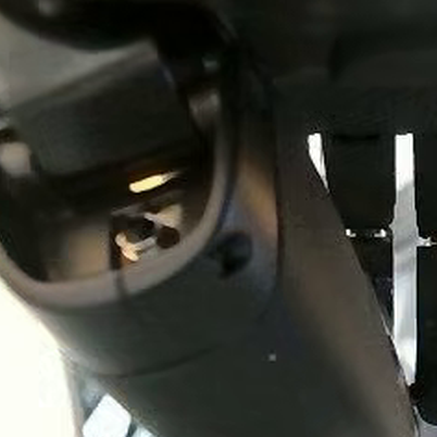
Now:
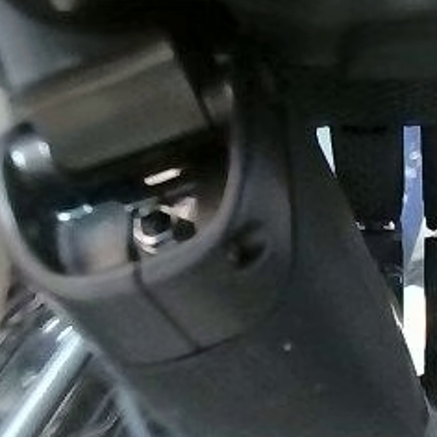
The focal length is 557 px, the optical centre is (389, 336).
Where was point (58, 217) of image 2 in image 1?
moved
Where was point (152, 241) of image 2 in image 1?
moved
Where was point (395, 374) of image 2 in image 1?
on the gripper
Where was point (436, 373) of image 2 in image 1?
moved
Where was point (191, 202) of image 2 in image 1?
moved
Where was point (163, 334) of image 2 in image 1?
on the gripper
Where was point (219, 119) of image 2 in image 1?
on the gripper
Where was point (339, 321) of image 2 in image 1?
on the gripper
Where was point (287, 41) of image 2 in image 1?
on the gripper
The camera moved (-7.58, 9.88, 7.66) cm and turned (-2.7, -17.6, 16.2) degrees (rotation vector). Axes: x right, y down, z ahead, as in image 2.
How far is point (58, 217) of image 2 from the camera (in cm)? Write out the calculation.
In image 1: it moved, so can't triangulate
Depth by eye ≈ 5.0 cm
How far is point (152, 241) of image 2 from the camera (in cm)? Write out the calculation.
In image 1: it moved, so can't triangulate
Depth by eye ≈ 4.7 cm
